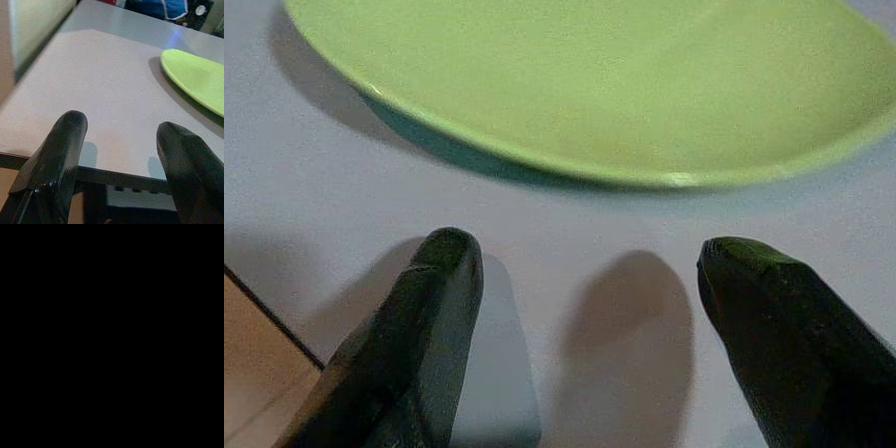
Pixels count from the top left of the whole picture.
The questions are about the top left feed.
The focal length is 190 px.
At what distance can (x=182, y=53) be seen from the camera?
340 mm

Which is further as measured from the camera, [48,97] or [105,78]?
[105,78]

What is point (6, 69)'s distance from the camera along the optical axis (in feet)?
0.846

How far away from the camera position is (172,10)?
82.6cm

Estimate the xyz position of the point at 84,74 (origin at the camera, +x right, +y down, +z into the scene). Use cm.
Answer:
(-3.1, -4.2, 21.4)

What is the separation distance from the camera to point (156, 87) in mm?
237

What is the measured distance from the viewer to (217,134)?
0.190 m

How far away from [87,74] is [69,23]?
0.187m

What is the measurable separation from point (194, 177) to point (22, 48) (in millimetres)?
276

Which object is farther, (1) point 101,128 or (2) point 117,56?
(2) point 117,56

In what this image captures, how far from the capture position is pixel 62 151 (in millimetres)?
66

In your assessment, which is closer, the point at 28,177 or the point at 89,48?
the point at 28,177

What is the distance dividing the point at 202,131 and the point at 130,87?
0.088 metres

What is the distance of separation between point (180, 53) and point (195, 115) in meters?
0.169

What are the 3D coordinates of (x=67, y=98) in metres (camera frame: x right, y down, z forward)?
(-0.040, -0.012, 0.171)

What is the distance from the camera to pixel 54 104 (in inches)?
6.30

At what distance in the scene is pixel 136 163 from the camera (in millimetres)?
134

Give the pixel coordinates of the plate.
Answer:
(216,85)
